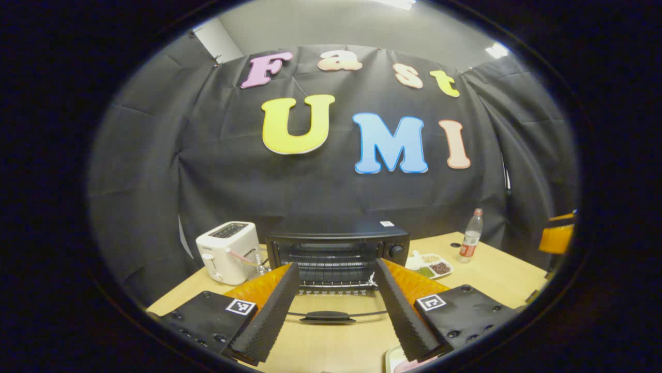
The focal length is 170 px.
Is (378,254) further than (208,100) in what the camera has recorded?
No

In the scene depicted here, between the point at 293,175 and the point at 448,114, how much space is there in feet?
3.203

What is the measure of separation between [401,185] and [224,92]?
3.736 feet

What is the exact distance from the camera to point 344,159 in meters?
0.696

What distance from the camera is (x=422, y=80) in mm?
699

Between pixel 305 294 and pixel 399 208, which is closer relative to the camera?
pixel 305 294

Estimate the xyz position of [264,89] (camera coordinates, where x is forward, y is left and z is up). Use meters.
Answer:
(0.679, 0.361, 0.612)

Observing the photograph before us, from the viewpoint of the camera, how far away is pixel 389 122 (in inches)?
27.64

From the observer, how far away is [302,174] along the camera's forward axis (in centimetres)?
69.1

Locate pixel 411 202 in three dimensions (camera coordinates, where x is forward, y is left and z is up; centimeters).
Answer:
(70.4, -37.3, -6.3)

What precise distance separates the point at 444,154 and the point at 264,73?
45.77 inches

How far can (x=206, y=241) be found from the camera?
339 millimetres

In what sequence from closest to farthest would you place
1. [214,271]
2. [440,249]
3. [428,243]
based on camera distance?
[214,271] < [440,249] < [428,243]

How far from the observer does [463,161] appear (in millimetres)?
701

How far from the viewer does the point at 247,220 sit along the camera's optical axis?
0.689 m

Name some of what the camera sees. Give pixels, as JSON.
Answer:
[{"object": "oven", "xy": [338, 248]}]

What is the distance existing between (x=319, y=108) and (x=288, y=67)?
1.438 ft

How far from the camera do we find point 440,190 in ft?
2.308
